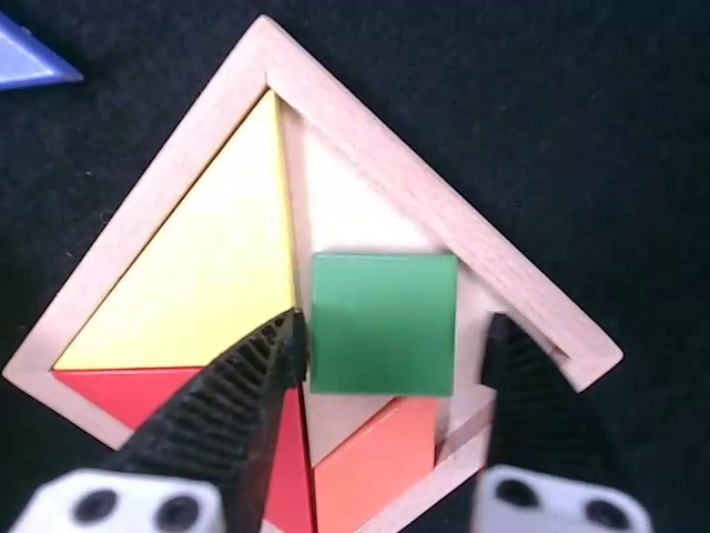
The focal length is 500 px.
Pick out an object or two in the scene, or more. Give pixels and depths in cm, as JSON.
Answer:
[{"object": "green square", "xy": [382, 323], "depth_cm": 12.7}, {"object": "square wooden tray", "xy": [444, 211], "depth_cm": 12.6}, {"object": "yellow triangle", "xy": [211, 267], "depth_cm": 13.1}]

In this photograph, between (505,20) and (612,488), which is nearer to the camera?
(612,488)

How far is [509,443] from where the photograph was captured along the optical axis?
8.7 centimetres

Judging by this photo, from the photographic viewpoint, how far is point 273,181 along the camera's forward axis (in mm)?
124

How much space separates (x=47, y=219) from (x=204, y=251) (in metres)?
0.042

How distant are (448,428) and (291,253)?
0.235 feet

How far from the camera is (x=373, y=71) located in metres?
0.117

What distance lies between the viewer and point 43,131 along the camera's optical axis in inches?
4.86

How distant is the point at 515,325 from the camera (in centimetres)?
12.1

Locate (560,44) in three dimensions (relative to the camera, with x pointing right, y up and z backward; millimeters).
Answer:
(48, 48, -114)

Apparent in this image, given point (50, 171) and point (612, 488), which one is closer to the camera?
point (612, 488)

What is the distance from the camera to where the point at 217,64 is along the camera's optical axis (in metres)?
0.117

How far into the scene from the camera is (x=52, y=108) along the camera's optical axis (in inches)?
4.78

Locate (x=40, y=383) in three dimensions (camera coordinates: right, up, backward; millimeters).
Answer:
(-89, -36, -146)

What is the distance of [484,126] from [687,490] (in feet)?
0.442

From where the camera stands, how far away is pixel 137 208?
0.127 meters

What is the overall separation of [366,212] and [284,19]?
1.90 inches
